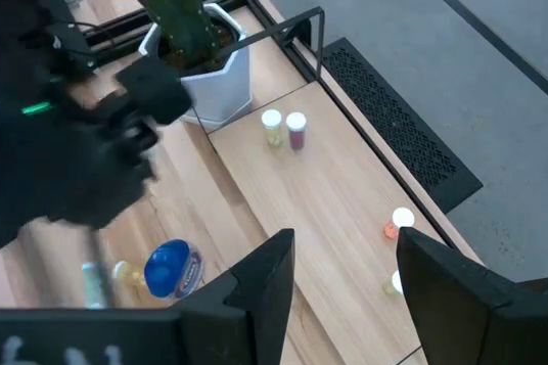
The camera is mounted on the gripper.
Prompt: Between the blue bottle seen at (174, 265) and the image centre, which has the larger pixel x-coordinate, the object or the centre? Return JSON.
Response: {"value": "the centre"}

Prompt: Where, left or right, would the blue bottle seen at (174, 265) be in a left-right mirrored copy of the picture? Return JSON.
Response: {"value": "right"}

